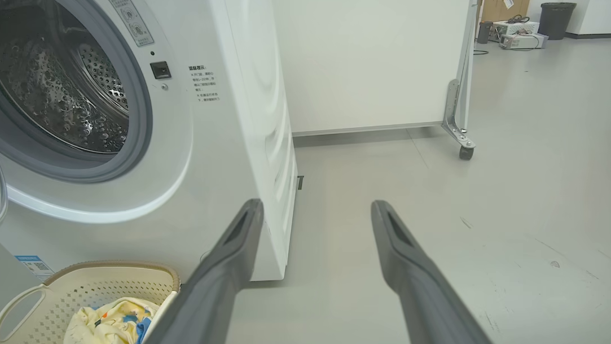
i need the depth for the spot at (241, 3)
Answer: 44 cm.
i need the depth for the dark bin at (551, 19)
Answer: 246 cm.
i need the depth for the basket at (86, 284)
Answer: 53 cm.
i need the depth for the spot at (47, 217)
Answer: 50 cm.
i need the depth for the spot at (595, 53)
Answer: 213 cm.
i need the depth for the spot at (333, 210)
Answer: 82 cm.
